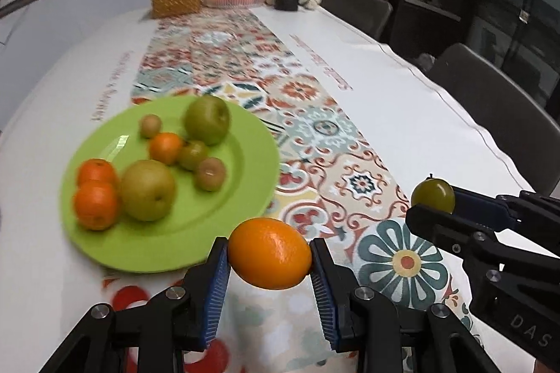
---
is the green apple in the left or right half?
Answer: left
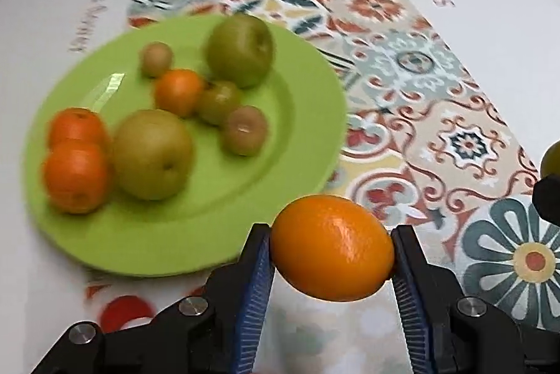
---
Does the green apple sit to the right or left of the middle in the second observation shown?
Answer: left
